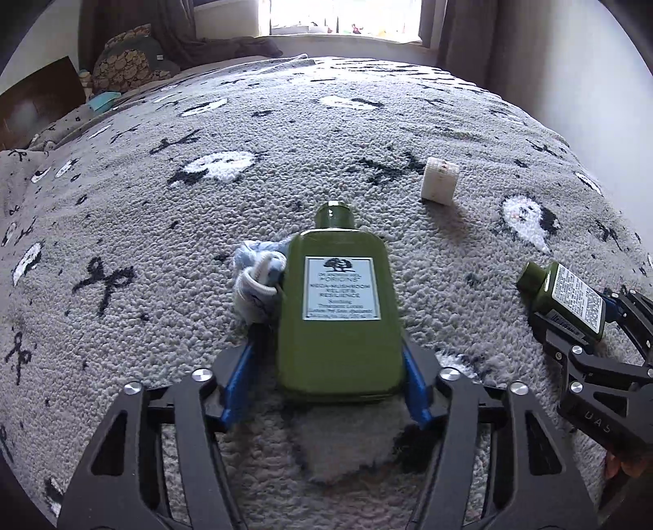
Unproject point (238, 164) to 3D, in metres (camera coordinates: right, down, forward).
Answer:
(-0.084, -0.093, 0.215)

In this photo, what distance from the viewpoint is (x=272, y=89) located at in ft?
1.270

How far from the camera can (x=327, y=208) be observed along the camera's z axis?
14.3 centimetres

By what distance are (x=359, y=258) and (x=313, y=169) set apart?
127 millimetres

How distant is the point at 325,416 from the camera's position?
0.094m

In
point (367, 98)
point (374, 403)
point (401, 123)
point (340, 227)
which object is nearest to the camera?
point (374, 403)

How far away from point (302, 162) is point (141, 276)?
0.539 feet

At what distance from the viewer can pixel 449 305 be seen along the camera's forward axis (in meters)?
0.129

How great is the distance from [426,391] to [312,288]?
5.9cm

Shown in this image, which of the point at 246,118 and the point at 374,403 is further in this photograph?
the point at 246,118

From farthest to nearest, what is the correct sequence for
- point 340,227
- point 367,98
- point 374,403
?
point 367,98
point 340,227
point 374,403

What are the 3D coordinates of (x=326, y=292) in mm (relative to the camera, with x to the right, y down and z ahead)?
(0, 12, 99)

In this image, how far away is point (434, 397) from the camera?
2.68 inches

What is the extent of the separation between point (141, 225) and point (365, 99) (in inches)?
14.32

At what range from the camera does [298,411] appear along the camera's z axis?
9.5 centimetres

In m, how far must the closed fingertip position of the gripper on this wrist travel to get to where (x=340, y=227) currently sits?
0.054

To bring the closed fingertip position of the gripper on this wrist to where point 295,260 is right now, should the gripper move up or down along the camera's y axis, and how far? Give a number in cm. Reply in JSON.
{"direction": "up", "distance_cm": 3.6}

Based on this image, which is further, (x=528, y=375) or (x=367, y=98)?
(x=367, y=98)

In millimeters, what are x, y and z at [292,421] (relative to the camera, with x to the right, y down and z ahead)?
(-15, 69, 92)

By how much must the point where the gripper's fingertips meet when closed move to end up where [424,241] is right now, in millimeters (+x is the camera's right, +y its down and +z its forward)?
(65, -49, 29)

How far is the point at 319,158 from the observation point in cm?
21.8

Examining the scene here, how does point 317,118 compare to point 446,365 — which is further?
point 317,118

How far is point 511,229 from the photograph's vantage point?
0.170 meters

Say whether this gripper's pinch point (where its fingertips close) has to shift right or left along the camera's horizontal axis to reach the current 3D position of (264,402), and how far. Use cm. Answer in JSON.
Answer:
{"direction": "left", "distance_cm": 2.8}

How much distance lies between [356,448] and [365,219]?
13.9 cm

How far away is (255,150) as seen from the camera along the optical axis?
9.18 inches

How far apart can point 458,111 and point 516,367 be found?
437 millimetres
